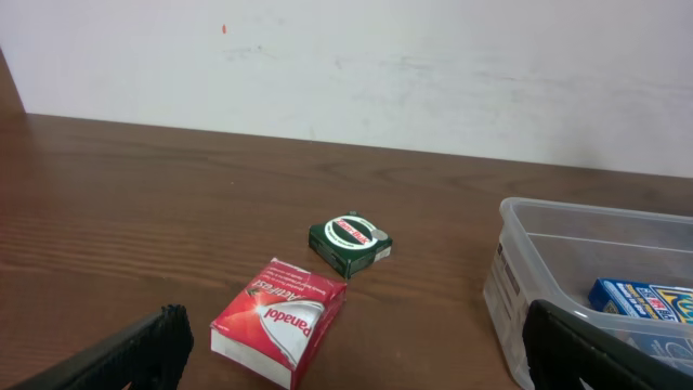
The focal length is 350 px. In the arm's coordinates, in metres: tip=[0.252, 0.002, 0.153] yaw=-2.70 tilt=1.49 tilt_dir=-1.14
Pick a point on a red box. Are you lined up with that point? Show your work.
Red box: at (271, 326)
Where the gripper would land if lowered straight down: below the picture
Offset right in the picture ≈ -0.039 m
Offset up in the picture ≈ 0.099 m
Picture right, in the arm's axes = (cos(yaw), sin(yaw)) = (cos(-2.70), sin(-2.70)) = (-0.904, -0.427)
Picture up, in the arm's axes = (-sin(yaw), cos(yaw)) = (0.427, -0.904)
Move = offset right · picture right + offset up · picture up = -0.039 · (-0.904, -0.427) + 0.099 · (0.427, -0.904) = (0.078, -0.073) m
New position = tip + move = (0.252, 0.002) + (0.078, -0.073) = (0.330, -0.071) m
Distance to move = √(0.078² + (-0.073)²) = 0.107 m
Lined up (within 0.02 m)? 0.107 ≥ 0.02, so no
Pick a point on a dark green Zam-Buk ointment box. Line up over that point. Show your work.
Dark green Zam-Buk ointment box: at (350, 243)
Where the gripper would land if lowered straight down: below the picture
Offset right in the picture ≈ 0.017 m
Offset up in the picture ≈ 0.210 m
Picture right, in the arm's axes = (cos(yaw), sin(yaw)) = (cos(-2.70), sin(-2.70)) = (-0.904, -0.427)
Picture up, in the arm's axes = (-sin(yaw), cos(yaw)) = (0.427, -0.904)
Move = offset right · picture right + offset up · picture up = 0.017 · (-0.904, -0.427) + 0.210 · (0.427, -0.904) = (0.074, -0.197) m
New position = tip + move = (0.252, 0.002) + (0.074, -0.197) = (0.326, -0.195) m
Distance to move = √(0.074² + (-0.197)²) = 0.210 m
Lined up already (within 0.02 m)? 0.210 ≥ 0.02, so no
